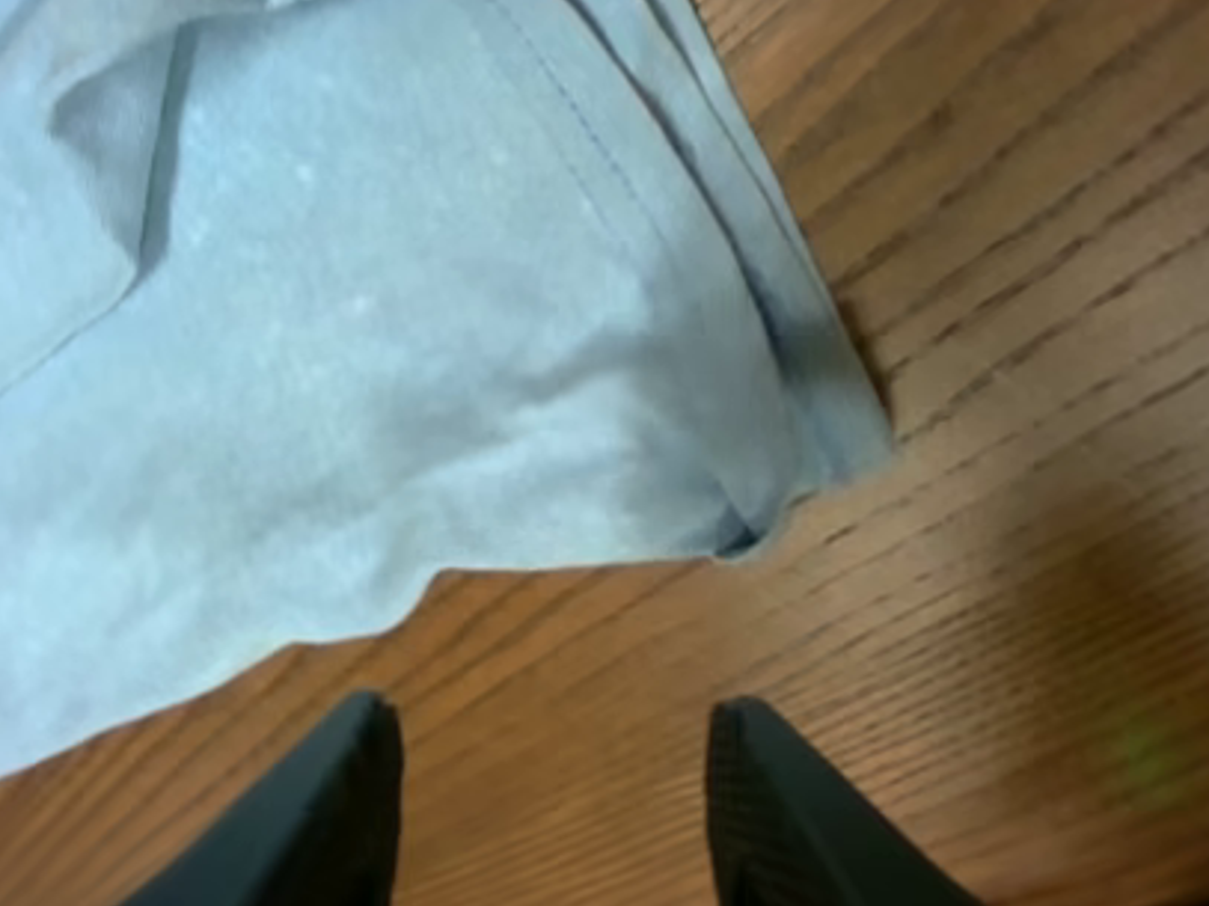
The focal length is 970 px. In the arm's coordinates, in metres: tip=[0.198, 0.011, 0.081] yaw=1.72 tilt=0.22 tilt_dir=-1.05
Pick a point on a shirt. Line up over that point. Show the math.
Shirt: at (767, 441)
Spot straight below the gripper: (651, 371)
Error right in the image ≈ 0.021 m
Error up in the image ≈ -0.011 m
Image right, in the arm's axes = (cos(yaw), sin(yaw)) = (cos(1.72), sin(1.72)) = (-0.149, 0.989)
Image up, in the arm's axes = (-sin(yaw), cos(yaw)) = (-0.989, -0.149)
Move = error right × image right + error up × image up = 0.021 × (-0.149, 0.989) + (-0.011) × (-0.989, -0.149) = (0.008, 0.022) m
New position = tip + move = (0.198, 0.011) + (0.008, 0.022) = (0.206, 0.033) m
Length of the move = √(0.008² + 0.022²) = 0.023 m
Lined up to begin with (within 0.02 m)? 0.023 ≥ 0.02, so no
